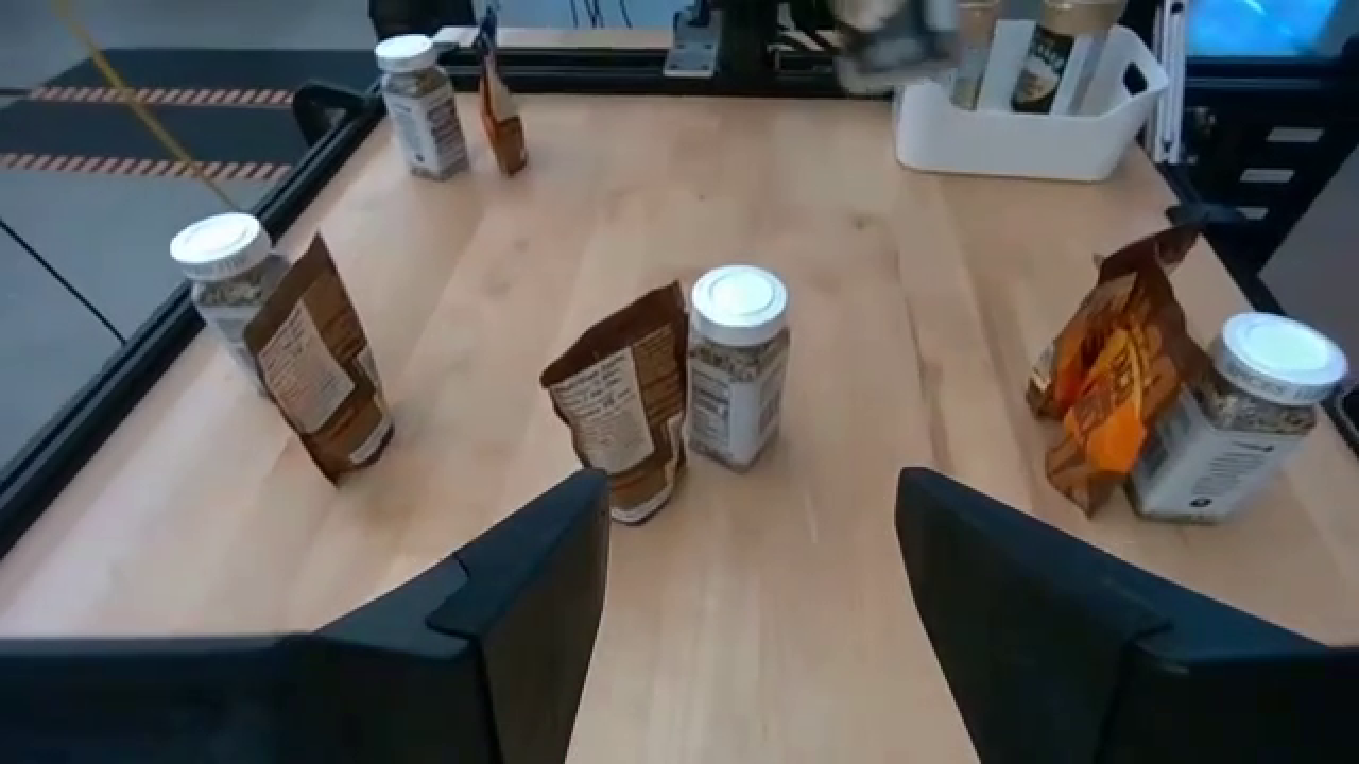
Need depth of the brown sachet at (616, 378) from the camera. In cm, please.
From the viewpoint of this photo, the brown sachet at (616, 378) is 30.3 cm away.
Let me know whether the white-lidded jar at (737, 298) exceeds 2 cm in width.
yes
